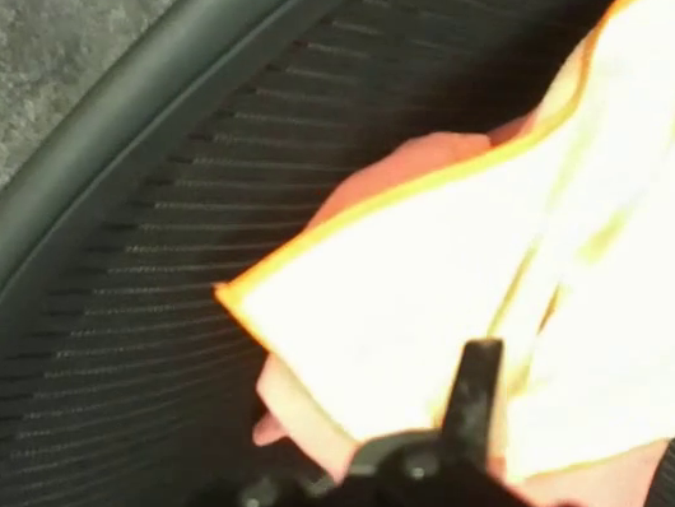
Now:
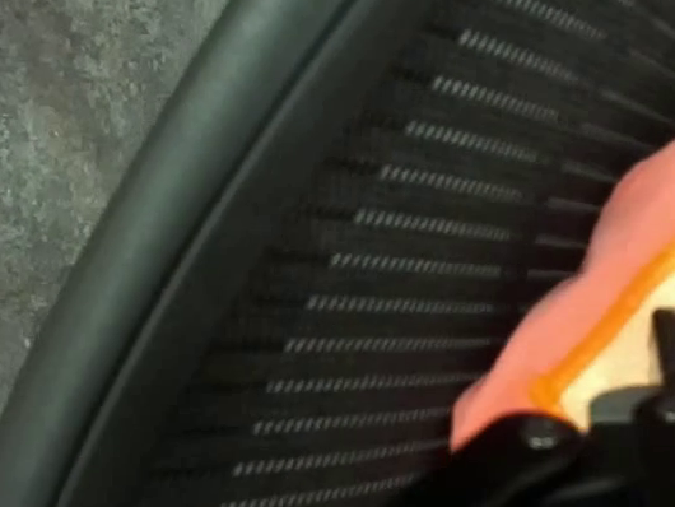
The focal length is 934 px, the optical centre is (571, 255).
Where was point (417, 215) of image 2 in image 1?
[240, 163]
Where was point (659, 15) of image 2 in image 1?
[440, 45]
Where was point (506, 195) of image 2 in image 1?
[308, 149]
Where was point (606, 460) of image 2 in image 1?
on the gripper
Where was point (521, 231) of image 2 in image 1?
[318, 167]
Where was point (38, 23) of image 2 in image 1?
out of view
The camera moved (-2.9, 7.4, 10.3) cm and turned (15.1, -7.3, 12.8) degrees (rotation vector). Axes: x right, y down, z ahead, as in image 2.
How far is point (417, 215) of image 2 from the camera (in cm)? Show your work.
Match in image 1: (240, 163)
Lens distortion: small
With the camera's turn undone = (240, 163) rotated by (-15.1, 7.3, -12.8) degrees = (379, 470)
Shift in y = 470 − 215 = 255 px
Pixels from centre = 470 − 255 = 215 px
Depth = (focal length × move down − pixels from centre × move ahead) / shift = (934 × 7.4 − 215 × 10.3) / 255 = (6911.6 − 2214.5) / 255 = 4697.1 / 255 = 18.4 cm
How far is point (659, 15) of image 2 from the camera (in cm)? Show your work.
Match in image 1: (440, 45)
Lens distortion: small
With the camera's turn undone = (440, 45) rotated by (-15.1, 7.3, -12.8) degrees = (546, 314)
Shift in y = 314 − 15 = 299 px
Pixels from centre = 314 − 255 = 59 px
Depth = (focal length × move down − pixels from centre × move ahead) / shift = (934 × 7.4 − 59 × 10.3) / 299 = (6911.6 − 607.7) / 299 = 6303.9 / 299 = 21.1 cm
